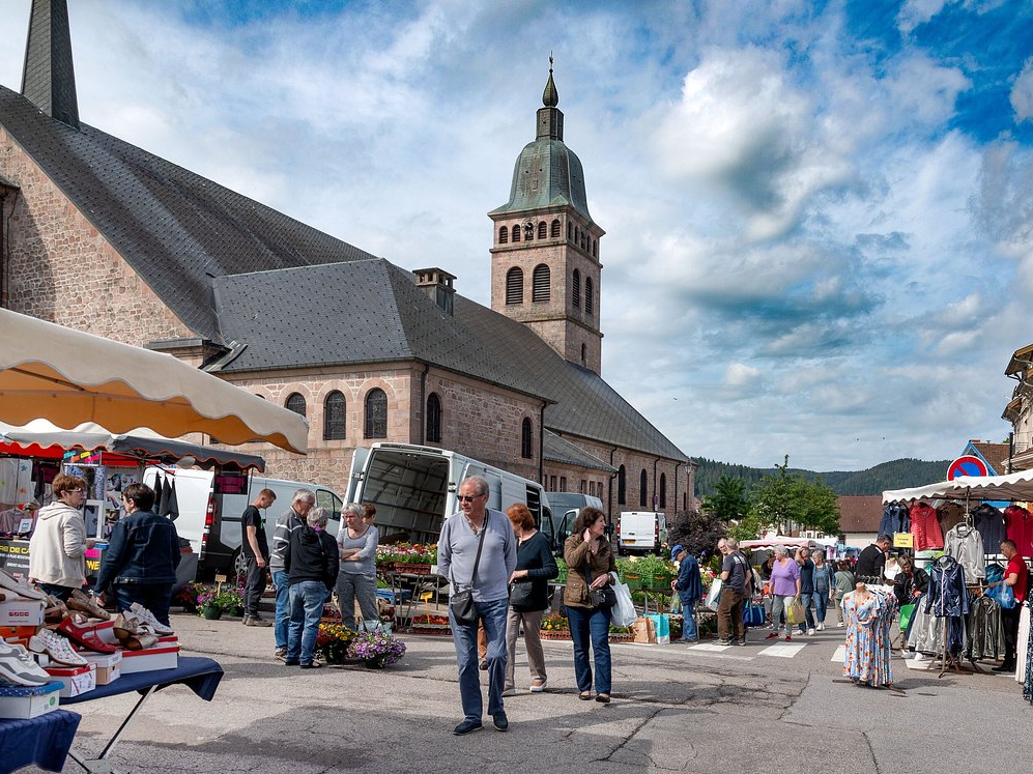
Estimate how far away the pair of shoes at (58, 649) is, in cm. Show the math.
Opposite edges: (35, 634), (84, 665)
Real size ≈ 26.8 cm
Apparent size = √((84 − 35)² + (665 − 634)²) = 58 px
Focal length ≈ 980 px
Distance = focal length × real size / apparent size = 980 × 26.8 / 58 = 452.8 cm
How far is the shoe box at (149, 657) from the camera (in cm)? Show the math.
Opposite edges: (121, 656), (179, 650)
Real size ≈ 30.2 cm
Apparent size = √((179 − 121)² + (656 − 650)²) = 58 px
Distance = focal length × real size / apparent size = 980 × 30.2 / 58 = 510.3 cm
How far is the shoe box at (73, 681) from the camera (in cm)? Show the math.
Opposite edges: (49, 675), (95, 671)
Real size ≈ 21.2 cm
Apparent size = √((95 − 49)² + (675 − 671)²) = 46 px
Distance = focal length × real size / apparent size = 980 × 21.2 / 46 = 451.7 cm
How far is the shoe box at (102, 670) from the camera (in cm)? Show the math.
Opposite edges: (82, 655), (122, 655)
Real size ≈ 19.1 cm
Apparent size = 122 − 82 = 40 px
Distance = focal length × real size / apparent size = 980 × 19.1 / 40 = 467.9 cm
